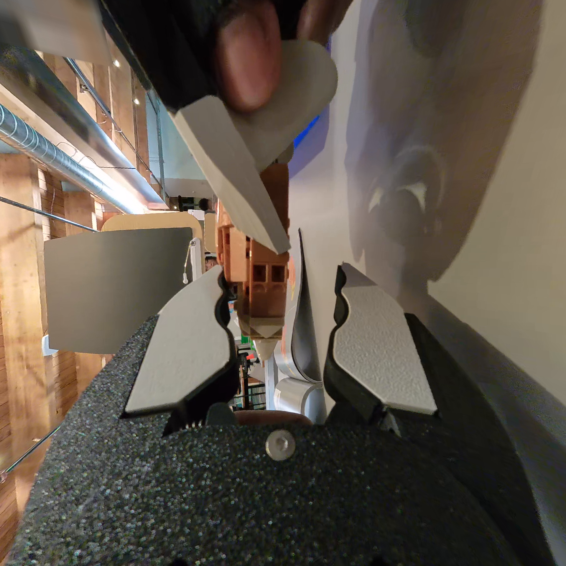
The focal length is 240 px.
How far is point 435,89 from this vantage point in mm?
102

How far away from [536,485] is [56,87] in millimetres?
3909

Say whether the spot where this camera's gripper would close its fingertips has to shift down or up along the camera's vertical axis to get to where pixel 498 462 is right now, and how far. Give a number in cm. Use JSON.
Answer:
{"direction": "down", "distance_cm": 4.7}

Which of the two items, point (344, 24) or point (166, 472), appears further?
point (344, 24)

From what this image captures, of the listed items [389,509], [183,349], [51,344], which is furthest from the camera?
[51,344]

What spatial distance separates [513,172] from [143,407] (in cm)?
12.9

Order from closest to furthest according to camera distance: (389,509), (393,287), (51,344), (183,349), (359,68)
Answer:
(389,509)
(183,349)
(393,287)
(359,68)
(51,344)

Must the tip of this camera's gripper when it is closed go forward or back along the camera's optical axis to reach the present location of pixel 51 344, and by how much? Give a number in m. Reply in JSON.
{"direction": "forward", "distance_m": 0.469}

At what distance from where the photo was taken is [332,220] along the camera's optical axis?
20.6cm

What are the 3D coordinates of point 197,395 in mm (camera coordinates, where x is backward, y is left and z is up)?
(-64, 23, -30)

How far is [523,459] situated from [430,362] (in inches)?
1.84

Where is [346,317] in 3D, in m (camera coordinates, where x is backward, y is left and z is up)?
(-0.092, -0.024, -0.013)

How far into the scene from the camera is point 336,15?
90 millimetres

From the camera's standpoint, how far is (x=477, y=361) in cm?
9.0

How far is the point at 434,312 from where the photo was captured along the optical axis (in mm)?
107

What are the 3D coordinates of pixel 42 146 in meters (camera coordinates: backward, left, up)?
(-2.385, 2.414, 1.366)

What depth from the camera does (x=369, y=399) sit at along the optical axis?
63 mm

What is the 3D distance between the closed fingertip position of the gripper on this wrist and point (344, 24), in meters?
0.18

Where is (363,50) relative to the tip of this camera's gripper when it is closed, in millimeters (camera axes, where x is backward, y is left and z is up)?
(-6, -52, 138)

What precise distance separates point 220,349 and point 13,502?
4.72m

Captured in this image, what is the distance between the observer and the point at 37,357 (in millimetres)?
2856

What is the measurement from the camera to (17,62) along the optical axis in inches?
81.40

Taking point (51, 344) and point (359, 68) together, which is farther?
point (51, 344)

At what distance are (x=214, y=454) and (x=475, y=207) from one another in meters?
0.11

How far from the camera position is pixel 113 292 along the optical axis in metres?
0.56

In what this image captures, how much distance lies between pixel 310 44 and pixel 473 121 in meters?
0.07

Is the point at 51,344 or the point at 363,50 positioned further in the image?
the point at 51,344
